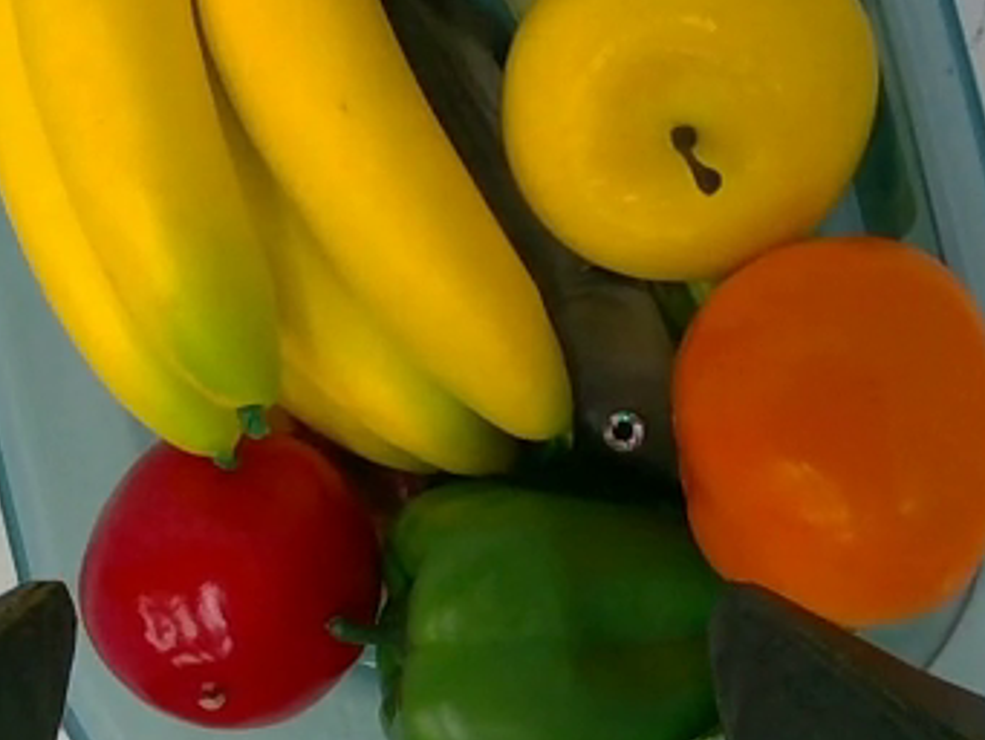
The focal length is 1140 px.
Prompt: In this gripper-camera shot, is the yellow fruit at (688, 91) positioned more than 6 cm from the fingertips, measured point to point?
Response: yes

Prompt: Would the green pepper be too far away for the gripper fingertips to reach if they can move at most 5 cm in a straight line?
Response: yes

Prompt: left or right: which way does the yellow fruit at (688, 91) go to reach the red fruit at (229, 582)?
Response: left

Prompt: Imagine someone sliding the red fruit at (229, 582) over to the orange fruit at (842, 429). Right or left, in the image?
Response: right

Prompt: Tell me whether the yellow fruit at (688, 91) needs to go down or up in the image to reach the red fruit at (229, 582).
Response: down

